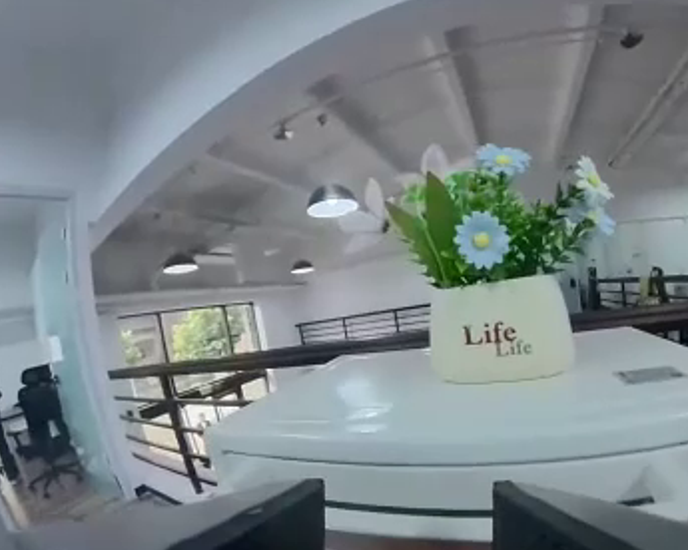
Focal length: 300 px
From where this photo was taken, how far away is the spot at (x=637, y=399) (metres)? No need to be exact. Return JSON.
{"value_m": 0.11}
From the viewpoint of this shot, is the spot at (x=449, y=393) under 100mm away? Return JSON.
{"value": false}
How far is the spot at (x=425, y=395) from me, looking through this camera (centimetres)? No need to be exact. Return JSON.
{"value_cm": 21}
